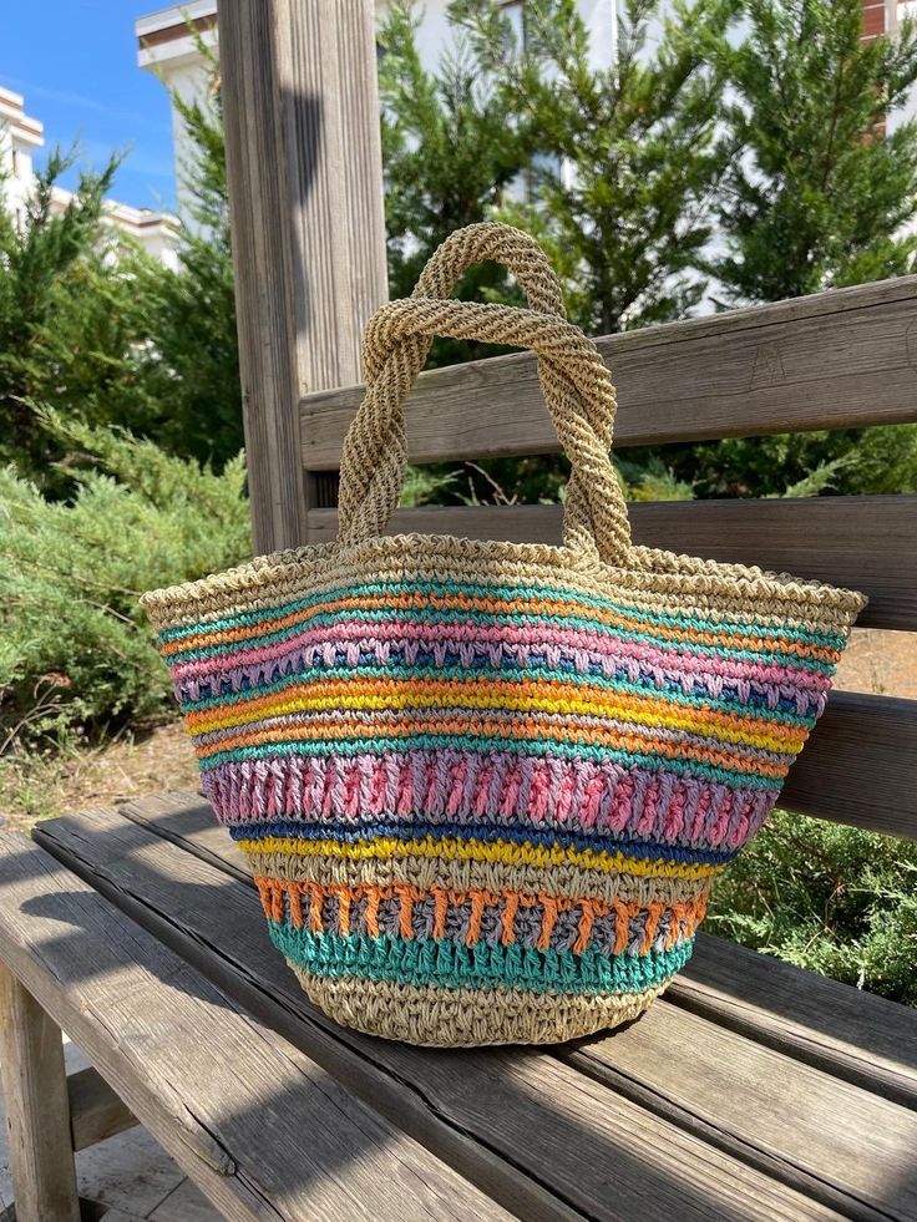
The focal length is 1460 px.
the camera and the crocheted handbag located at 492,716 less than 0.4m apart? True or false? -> False
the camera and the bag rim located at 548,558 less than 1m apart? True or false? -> True
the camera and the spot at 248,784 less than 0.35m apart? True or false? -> False
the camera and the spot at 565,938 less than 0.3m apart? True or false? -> False
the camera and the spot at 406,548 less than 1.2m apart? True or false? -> True
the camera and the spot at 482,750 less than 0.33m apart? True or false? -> False
